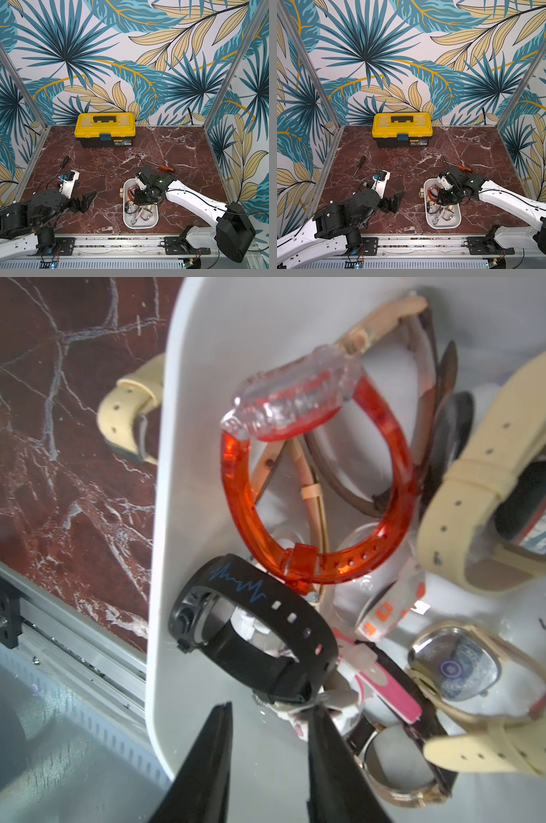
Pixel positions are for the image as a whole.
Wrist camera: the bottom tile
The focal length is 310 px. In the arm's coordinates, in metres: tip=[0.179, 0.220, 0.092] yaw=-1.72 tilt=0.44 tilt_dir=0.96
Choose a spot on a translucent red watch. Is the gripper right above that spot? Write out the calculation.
Translucent red watch: pixel (395, 475)
Spot straight below the gripper: (320, 618)
Offset right in the image ~ 0.028 m
Offset up in the image ~ 0.068 m
Image right, in the arm's axes = (cos(yaw), sin(yaw)) = (cos(-1.72), sin(-1.72)) = (-0.149, -0.989)
Image up, in the arm's axes = (-sin(yaw), cos(yaw)) = (0.989, -0.149)
Move = offset right * image right + offset up * image up = 0.028 * (-0.149, -0.989) + 0.068 * (0.989, -0.149) = (0.063, -0.038) m
Goal = tip + move = (0.179, 0.220) + (0.063, -0.038) = (0.242, 0.182) m
Length of the move = sqrt(0.063**2 + (-0.038)**2) = 0.074 m
Lined up (within 0.02 m)? 0.074 >= 0.02, so no
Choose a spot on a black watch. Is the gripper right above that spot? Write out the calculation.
Black watch: pixel (247, 587)
Spot straight below the gripper: (320, 618)
Offset right in the image ~ -0.020 m
Offset up in the image ~ 0.027 m
Image right, in the arm's axes = (cos(yaw), sin(yaw)) = (cos(-1.72), sin(-1.72)) = (-0.149, -0.989)
Image up, in the arm's axes = (-sin(yaw), cos(yaw)) = (0.989, -0.149)
Move = offset right * image right + offset up * image up = -0.020 * (-0.149, -0.989) + 0.027 * (0.989, -0.149) = (0.030, 0.016) m
Goal = tip + move = (0.179, 0.220) + (0.030, 0.016) = (0.209, 0.236) m
Length of the move = sqrt(0.030**2 + 0.016**2) = 0.034 m
Lined up (within 0.02 m)? 0.034 >= 0.02, so no
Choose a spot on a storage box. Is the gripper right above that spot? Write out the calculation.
Storage box: pixel (163, 514)
Spot straight below the gripper: (320, 618)
Offset right in the image ~ -0.051 m
Offset up in the image ~ 0.054 m
Image right, in the arm's axes = (cos(yaw), sin(yaw)) = (cos(-1.72), sin(-1.72)) = (-0.149, -0.989)
Image up, in the arm's axes = (-sin(yaw), cos(yaw)) = (0.989, -0.149)
Move = offset right * image right + offset up * image up = -0.051 * (-0.149, -0.989) + 0.054 * (0.989, -0.149) = (0.061, 0.042) m
Goal = tip + move = (0.179, 0.220) + (0.061, 0.042) = (0.240, 0.262) m
Length of the move = sqrt(0.061**2 + 0.042**2) = 0.074 m
Lined up (within 0.02 m)? 0.074 >= 0.02, so no
